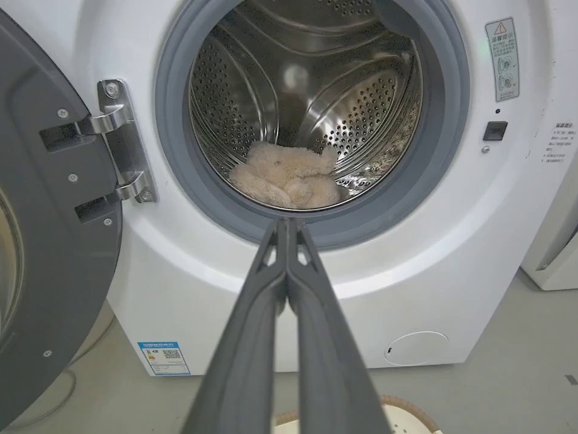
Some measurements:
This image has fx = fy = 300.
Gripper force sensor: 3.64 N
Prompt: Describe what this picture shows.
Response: A gripper points toward an open white front-loading washing machine with a fluffy beige item lying in its metal drum.

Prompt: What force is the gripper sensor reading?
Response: 3.64 N

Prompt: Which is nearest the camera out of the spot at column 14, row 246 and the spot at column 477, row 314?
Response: The spot at column 14, row 246

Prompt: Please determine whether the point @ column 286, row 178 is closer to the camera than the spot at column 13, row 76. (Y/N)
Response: N

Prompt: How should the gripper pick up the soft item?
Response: Pinch a fold gently and lift slowly.

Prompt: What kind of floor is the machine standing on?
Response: It stands on a plain, smooth grey floor.

